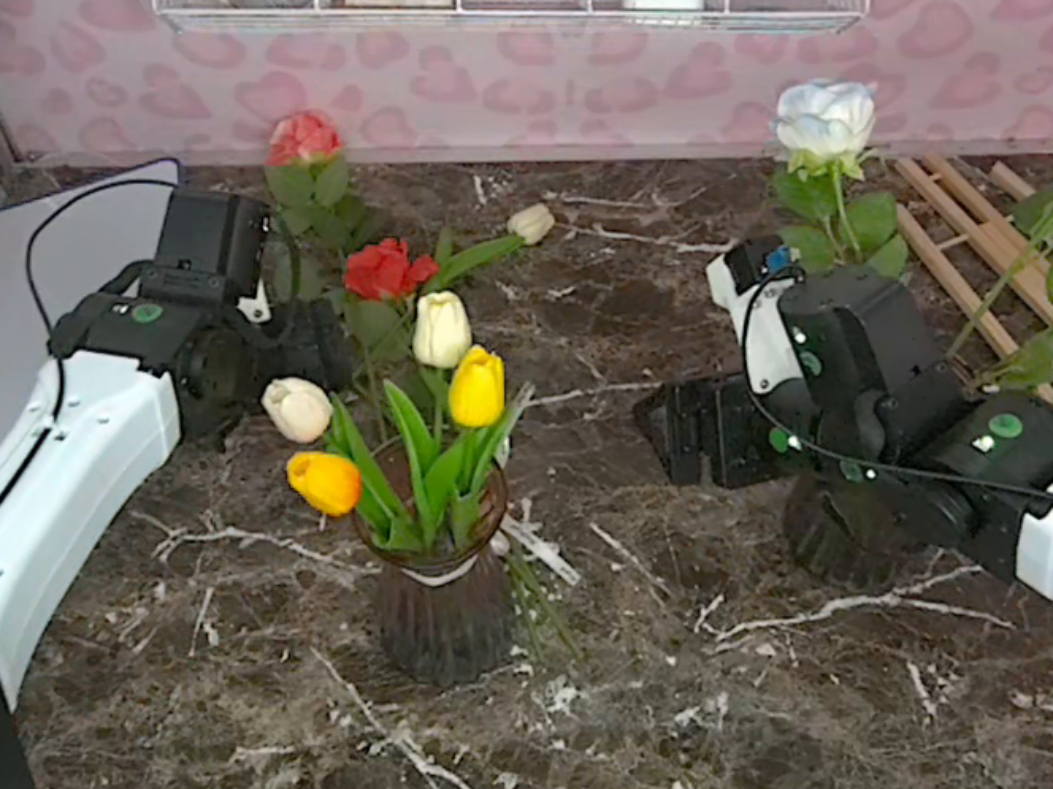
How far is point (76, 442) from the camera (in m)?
0.540
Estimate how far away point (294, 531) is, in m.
0.966
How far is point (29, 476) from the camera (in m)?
0.519
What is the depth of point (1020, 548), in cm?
55.0
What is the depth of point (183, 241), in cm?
67.7
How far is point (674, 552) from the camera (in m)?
0.953
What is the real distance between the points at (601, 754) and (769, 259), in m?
0.392
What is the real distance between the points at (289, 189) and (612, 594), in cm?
52.4
